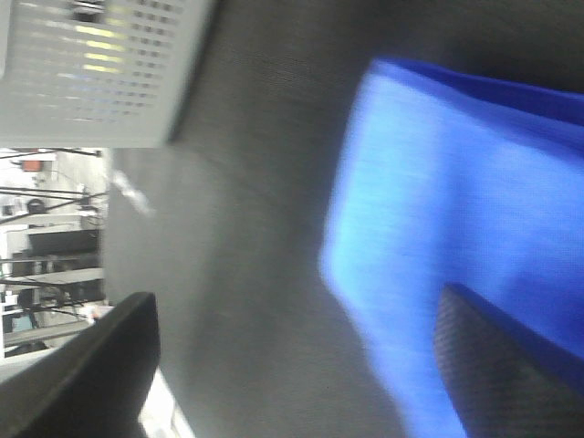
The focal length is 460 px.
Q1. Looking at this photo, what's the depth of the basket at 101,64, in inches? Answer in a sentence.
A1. From the lens, the basket at 101,64 is about 13.4 inches away.

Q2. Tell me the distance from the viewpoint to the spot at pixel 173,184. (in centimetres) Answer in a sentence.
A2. The distance between the lens and the spot at pixel 173,184 is 42.1 centimetres.

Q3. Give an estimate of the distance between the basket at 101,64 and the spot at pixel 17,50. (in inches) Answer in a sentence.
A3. Measured in 3D, the distance from the basket at 101,64 to the spot at pixel 17,50 is 2.1 inches.

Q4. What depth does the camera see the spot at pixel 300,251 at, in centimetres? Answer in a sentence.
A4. Measured from the camera, the spot at pixel 300,251 is 28.0 centimetres away.

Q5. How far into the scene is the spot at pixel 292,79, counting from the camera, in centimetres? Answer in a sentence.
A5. The range from the camera to the spot at pixel 292,79 is 28.0 centimetres.

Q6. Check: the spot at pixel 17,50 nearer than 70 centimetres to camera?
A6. yes

